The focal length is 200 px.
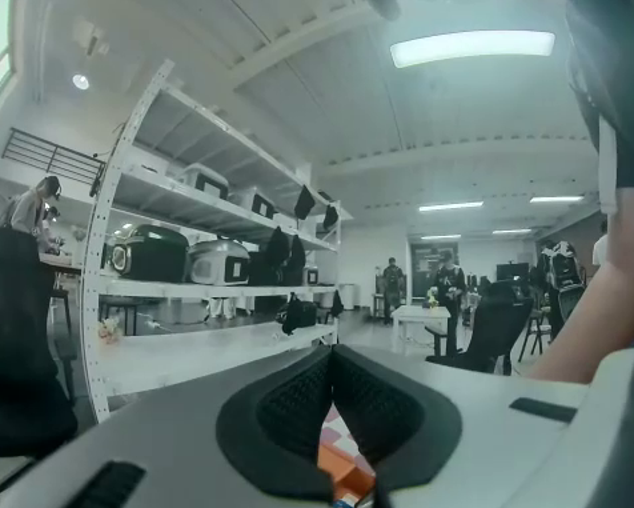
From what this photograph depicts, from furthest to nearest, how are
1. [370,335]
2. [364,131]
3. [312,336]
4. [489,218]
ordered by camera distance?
[489,218], [370,335], [364,131], [312,336]

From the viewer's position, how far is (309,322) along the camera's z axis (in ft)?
6.74

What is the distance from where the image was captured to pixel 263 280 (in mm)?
1462

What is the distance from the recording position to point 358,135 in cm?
234.1

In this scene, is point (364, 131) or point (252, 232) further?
point (364, 131)

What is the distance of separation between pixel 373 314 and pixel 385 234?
7.329 feet

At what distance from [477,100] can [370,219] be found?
3965 millimetres

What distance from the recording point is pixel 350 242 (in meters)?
5.66

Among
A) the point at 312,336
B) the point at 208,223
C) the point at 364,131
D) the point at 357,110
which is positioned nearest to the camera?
the point at 208,223

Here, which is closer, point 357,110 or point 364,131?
point 357,110

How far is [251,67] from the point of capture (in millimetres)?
1284

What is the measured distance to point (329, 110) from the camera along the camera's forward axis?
6.407 feet

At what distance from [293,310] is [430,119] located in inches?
99.04

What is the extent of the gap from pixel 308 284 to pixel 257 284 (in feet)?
2.06

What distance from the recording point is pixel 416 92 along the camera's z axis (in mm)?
1560

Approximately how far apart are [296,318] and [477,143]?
308.5cm

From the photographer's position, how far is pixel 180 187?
29.19 inches

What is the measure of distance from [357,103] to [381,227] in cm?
397.1

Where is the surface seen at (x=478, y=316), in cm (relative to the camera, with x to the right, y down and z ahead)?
(95.1, 37.8, 96.3)

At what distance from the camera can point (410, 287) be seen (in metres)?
5.52

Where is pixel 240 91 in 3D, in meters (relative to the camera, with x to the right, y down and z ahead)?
(-0.768, -1.593, 1.587)

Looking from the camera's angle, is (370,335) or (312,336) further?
(370,335)

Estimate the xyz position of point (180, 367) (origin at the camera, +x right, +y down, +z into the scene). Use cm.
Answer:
(-62.5, 51.9, 75.7)
